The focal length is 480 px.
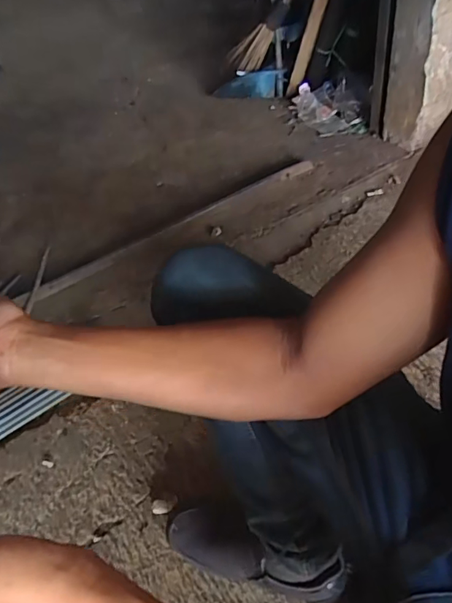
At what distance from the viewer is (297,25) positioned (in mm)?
1680

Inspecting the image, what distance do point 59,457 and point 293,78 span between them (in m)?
1.396

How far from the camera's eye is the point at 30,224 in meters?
1.390

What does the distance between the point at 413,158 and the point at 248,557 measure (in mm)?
1134

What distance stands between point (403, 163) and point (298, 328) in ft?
3.537

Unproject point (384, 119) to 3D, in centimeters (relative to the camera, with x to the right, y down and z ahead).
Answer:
(46.5, -53.4, 136.5)

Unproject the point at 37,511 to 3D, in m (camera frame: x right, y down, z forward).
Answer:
(-0.306, 0.342, 0.814)

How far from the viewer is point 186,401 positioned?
0.413m

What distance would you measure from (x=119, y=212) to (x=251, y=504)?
3.301 feet

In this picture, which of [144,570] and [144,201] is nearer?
[144,570]

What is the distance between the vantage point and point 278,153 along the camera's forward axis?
1499mm

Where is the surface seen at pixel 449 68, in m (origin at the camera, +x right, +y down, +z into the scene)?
(0.579, -0.604, 1.194)

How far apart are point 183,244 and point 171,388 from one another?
864 millimetres

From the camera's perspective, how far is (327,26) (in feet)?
4.871

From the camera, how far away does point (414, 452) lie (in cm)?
40.0

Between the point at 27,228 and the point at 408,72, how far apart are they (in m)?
1.122

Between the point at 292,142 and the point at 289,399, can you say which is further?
the point at 292,142

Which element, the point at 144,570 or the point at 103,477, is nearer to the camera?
the point at 144,570

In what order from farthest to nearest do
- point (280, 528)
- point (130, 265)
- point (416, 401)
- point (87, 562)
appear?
point (130, 265) → point (280, 528) → point (416, 401) → point (87, 562)

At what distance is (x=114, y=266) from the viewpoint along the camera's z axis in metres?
1.170

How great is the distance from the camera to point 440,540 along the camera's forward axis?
0.386m

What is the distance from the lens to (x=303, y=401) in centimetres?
40.9

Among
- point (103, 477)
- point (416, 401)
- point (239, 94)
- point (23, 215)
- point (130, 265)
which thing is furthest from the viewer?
point (239, 94)
